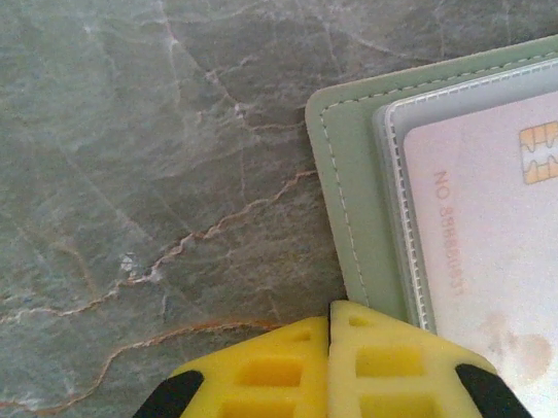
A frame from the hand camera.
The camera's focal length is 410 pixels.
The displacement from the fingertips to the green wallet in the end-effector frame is 0.2 cm right, 4.8 cm up and 0.8 cm forward.
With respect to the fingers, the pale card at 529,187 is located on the right.
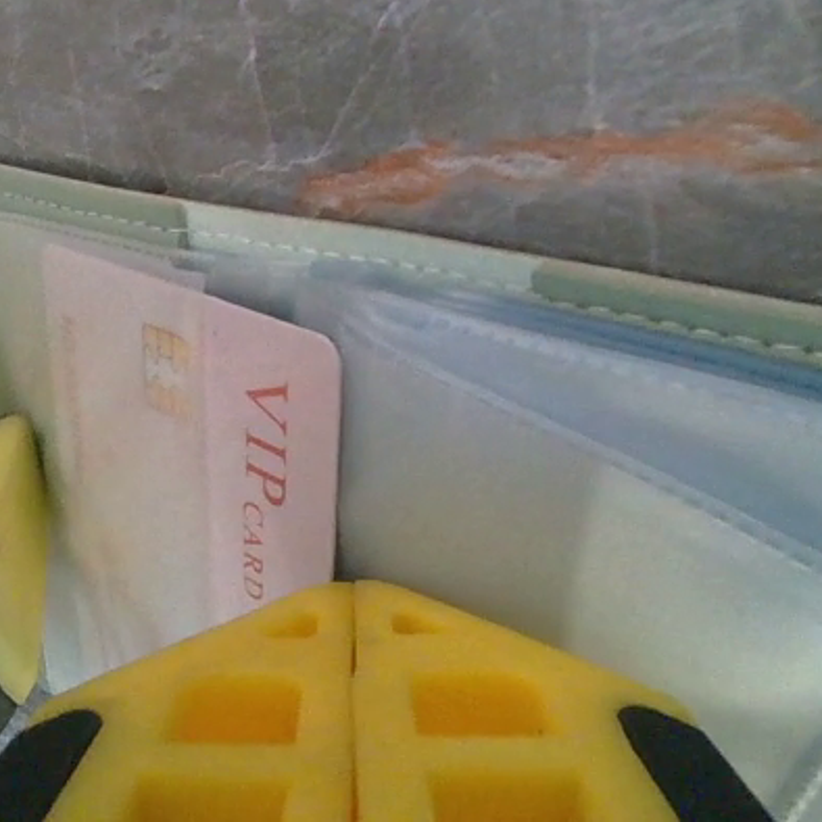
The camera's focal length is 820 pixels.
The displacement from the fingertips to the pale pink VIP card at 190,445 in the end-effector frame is 2.2 cm left, 1.0 cm up and 2.1 cm forward.
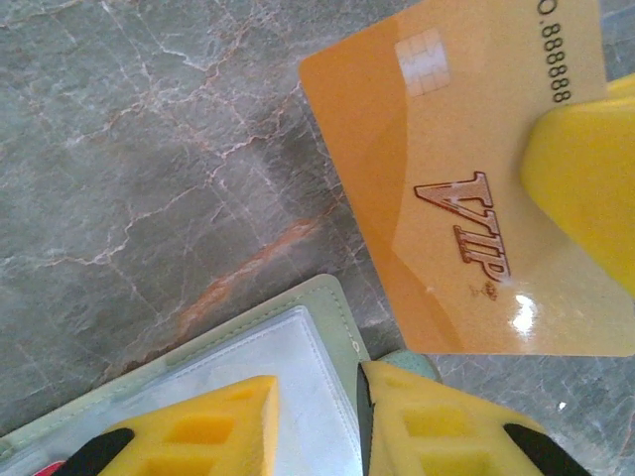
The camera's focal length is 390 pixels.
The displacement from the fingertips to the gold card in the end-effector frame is 2.2 cm right, 6.3 cm up and 1.4 cm forward.
